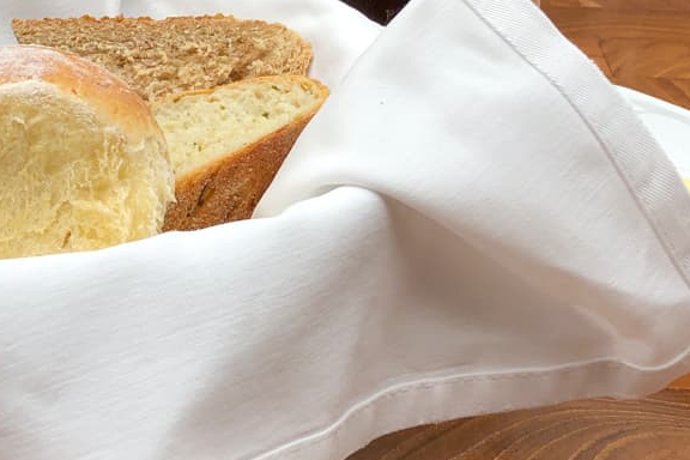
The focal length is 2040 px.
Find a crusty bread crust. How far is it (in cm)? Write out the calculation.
Position in the image: (173, 49)
Opposite edges: (12, 30), (307, 56)
Span in pixels = sqrt((307 - 12)^2 + (56 - 30)^2) = 296 px
Actual span ≈ 10.5 cm
Depth = focal length * actual span / span in pixels = 2040 * 10.5 / 296 = 72.4 cm
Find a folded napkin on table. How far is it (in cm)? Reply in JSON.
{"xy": [89, 349], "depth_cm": 52.4}
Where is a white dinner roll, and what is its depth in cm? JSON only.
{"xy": [32, 158], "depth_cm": 57.4}
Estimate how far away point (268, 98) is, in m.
0.66
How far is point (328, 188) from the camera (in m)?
0.57
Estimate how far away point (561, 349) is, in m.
0.60
